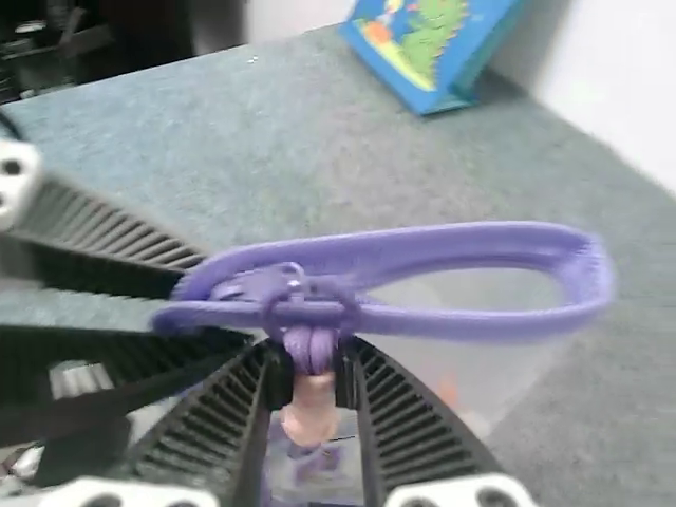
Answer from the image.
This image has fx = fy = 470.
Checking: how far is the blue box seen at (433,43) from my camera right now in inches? 20.2 inches
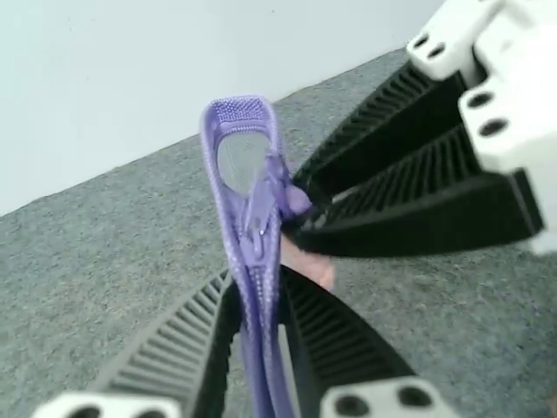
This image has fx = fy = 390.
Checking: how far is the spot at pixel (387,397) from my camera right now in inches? 2.9 inches
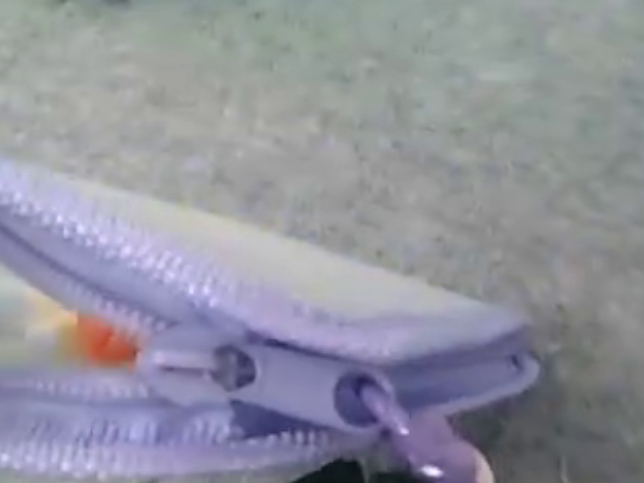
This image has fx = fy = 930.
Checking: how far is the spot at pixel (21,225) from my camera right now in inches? 4.6 inches
